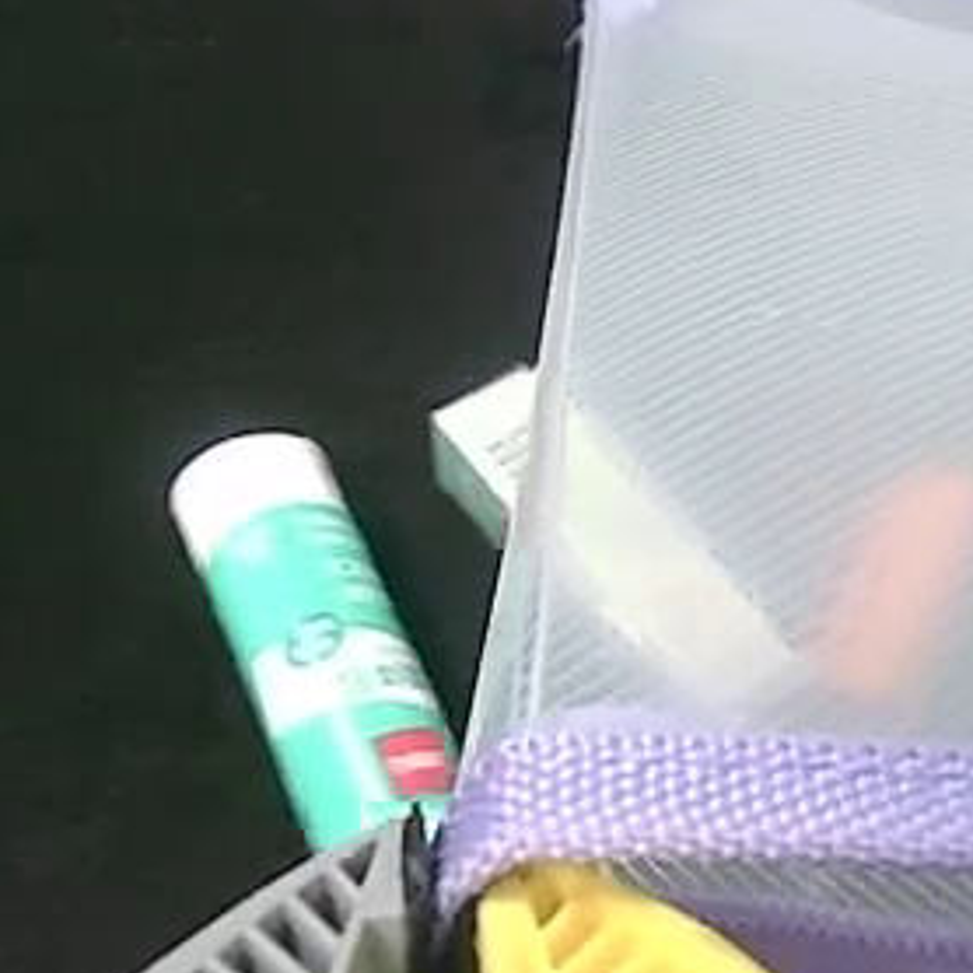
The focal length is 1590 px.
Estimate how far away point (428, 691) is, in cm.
19.4
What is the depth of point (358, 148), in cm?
26.8
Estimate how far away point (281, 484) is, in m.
0.202
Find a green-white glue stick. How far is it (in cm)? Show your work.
Position in the image: (334, 673)
Edge pixels: (239, 668), (391, 605)
Size in pixels = √((391 − 239)² + (668 − 605)²) = 165 px
Physical size ≈ 2.0 cm
Depth = focal length × physical size ÷ size in pixels = 1590 × 2.0 ÷ 165 = 19.3 cm
